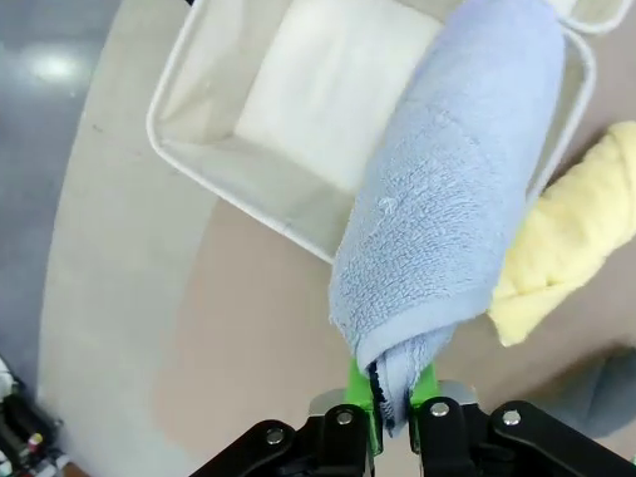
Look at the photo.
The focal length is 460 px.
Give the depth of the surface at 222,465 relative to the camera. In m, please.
The surface at 222,465 sits about 0.097 m away.
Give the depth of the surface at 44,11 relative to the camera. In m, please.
The surface at 44,11 sits about 1.533 m away.
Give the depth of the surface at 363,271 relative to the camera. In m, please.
The surface at 363,271 sits about 0.132 m away.
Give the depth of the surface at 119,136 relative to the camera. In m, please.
The surface at 119,136 sits about 1.519 m away.
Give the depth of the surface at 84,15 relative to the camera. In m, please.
The surface at 84,15 sits about 1.472 m away.
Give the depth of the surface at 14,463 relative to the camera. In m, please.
The surface at 14,463 sits about 1.828 m away.
